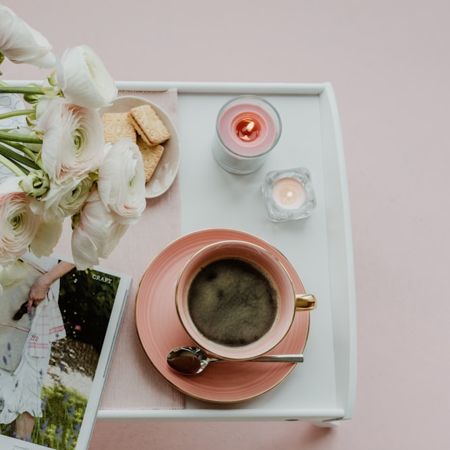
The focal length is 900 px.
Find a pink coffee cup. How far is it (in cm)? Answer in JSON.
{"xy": [237, 299], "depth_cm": 87.2}
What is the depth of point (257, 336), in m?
0.865
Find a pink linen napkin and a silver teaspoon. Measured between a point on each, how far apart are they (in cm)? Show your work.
Pink linen napkin: at (133, 262), depth ≈ 91.6 cm
Silver teaspoon: at (202, 360), depth ≈ 87.4 cm
Gap across the image ≈ 11.5 cm
Depth gap = 91.6 - 87.4 = 4.2 cm
Distance = √(gap across the image² + depth gap²) = √(11.5² + 4.2²) = 12.2 cm
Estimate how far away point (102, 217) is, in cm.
65.5
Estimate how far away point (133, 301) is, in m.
0.909
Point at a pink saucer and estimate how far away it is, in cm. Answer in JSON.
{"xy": [174, 334], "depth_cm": 89.3}
